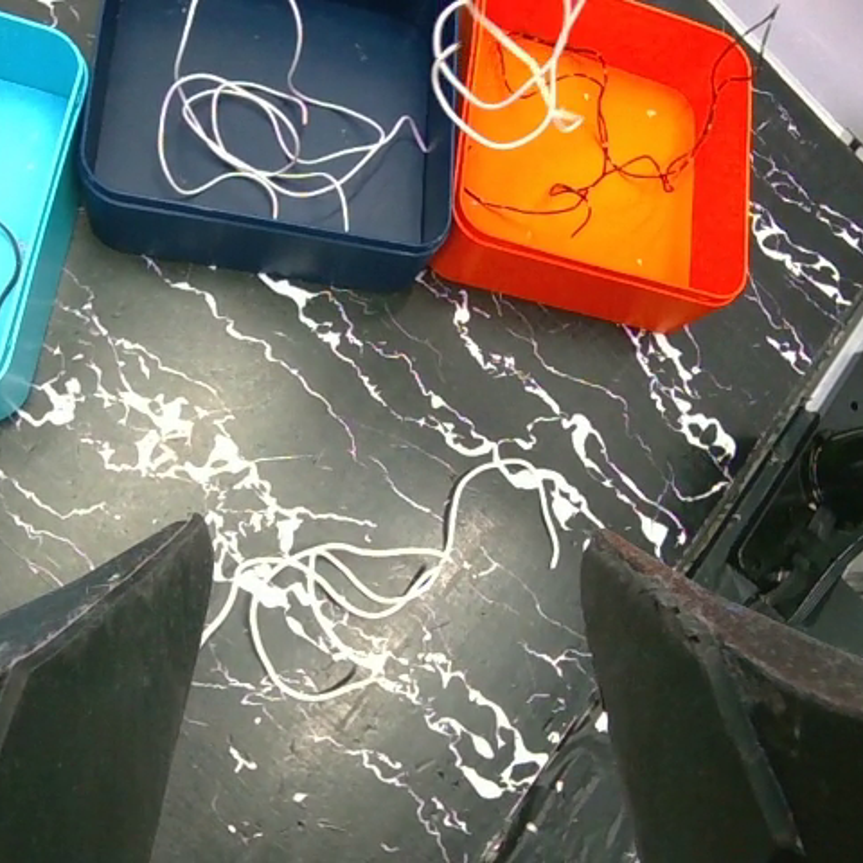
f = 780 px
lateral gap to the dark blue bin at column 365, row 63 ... Left: 1.9 cm
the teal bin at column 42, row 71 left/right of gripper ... Left
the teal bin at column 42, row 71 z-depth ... 39.3 cm
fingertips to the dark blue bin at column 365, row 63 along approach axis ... 39.6 cm
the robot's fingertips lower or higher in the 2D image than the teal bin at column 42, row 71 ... Lower
